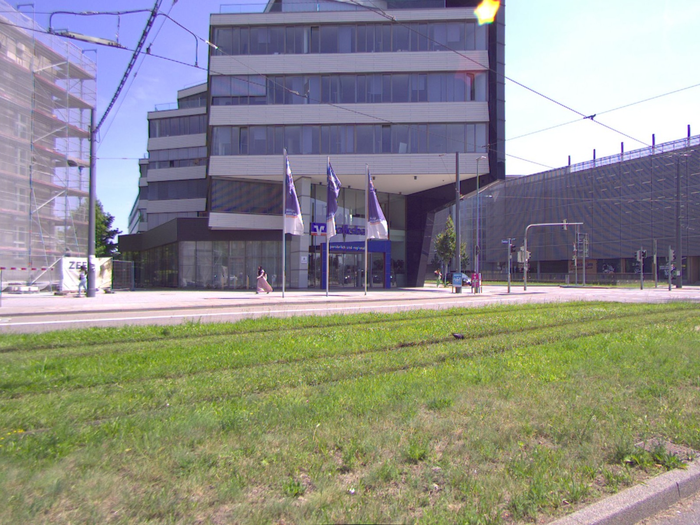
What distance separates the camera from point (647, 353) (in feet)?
22.9

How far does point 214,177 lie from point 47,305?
65.2 ft

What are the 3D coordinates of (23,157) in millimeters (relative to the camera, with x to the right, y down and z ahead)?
(-20330, -6299, 27626)

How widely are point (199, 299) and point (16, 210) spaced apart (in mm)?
15949

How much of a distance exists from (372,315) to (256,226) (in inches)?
950

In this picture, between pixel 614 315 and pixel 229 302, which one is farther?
pixel 229 302

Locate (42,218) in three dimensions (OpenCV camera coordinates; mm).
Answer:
(-19877, -2734, 28598)

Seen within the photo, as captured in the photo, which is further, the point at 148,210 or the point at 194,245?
the point at 148,210

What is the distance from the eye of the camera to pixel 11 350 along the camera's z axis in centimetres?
735

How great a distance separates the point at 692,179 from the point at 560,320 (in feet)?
254

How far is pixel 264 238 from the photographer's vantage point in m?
35.5

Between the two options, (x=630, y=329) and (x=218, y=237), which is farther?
(x=218, y=237)

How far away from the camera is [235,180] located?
33598mm

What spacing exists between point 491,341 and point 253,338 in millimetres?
4583

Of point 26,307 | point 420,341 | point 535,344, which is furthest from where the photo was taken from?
point 26,307

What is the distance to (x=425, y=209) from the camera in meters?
37.5

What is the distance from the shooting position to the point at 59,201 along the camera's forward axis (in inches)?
1104

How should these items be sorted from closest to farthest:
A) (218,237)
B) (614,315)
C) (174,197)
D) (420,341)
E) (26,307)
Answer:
(420,341), (614,315), (26,307), (218,237), (174,197)

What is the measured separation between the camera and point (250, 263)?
3559cm

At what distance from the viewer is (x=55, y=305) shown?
14726 mm

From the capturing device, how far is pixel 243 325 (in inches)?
421

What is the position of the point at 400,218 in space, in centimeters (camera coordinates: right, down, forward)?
(486, -403, 4095)

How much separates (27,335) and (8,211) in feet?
73.0
